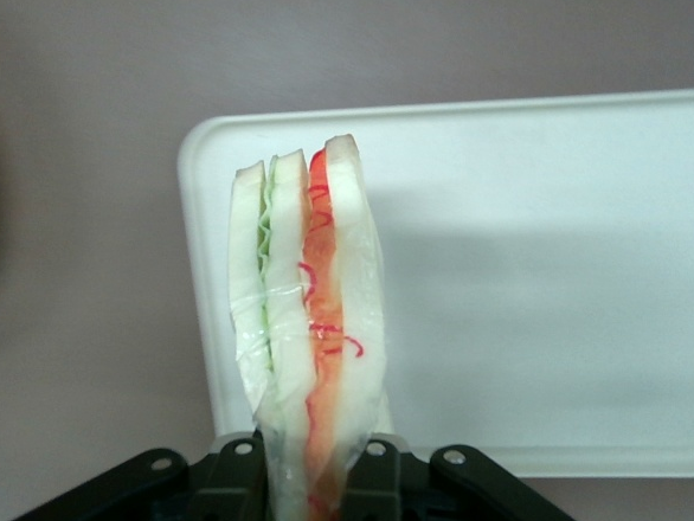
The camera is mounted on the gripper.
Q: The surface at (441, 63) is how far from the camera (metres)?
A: 0.282 m
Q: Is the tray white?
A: Yes, it's white.
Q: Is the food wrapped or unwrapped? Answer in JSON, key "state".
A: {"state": "wrapped"}
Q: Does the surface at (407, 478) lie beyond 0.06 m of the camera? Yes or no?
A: yes
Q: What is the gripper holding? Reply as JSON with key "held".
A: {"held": "wrapped sandwich"}
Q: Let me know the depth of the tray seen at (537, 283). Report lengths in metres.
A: 0.308 m
